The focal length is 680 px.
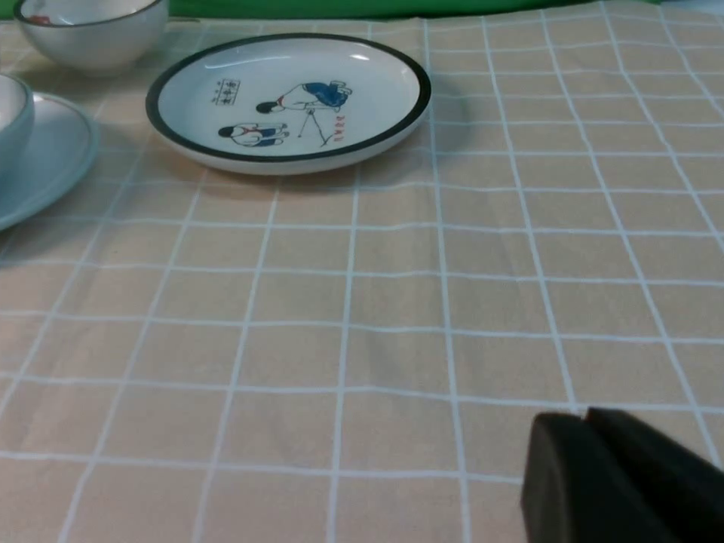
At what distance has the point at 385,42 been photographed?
1.897 ft

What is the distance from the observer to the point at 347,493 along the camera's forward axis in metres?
0.26

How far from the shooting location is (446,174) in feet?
1.39

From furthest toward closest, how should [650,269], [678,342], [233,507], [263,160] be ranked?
[263,160] > [650,269] > [678,342] > [233,507]

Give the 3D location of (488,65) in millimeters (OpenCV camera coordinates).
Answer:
(97, -159, 540)

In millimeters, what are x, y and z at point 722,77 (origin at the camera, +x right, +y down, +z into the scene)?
(264, -143, 521)

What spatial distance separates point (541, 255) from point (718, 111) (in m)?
0.21

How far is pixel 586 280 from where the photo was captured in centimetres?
35.0

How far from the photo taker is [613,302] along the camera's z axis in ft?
1.11

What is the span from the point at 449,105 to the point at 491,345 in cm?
23.2

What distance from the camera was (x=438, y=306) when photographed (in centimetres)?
33.6

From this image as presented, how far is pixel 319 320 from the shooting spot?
329 mm

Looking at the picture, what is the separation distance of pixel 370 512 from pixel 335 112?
0.30 meters

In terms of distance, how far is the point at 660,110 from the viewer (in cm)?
48.3

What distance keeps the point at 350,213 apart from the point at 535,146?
138mm

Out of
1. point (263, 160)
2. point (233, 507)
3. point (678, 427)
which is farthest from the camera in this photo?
point (263, 160)

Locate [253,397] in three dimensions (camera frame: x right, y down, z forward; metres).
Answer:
(-0.047, 0.054, 0.293)

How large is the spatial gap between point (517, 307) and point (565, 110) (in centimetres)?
20.8

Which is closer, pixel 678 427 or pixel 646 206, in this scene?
pixel 678 427

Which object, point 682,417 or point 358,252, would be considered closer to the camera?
point 682,417

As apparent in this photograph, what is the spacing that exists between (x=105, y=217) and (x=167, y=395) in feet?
0.48

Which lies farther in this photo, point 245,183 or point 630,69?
point 630,69

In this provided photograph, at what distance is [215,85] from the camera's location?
503 millimetres
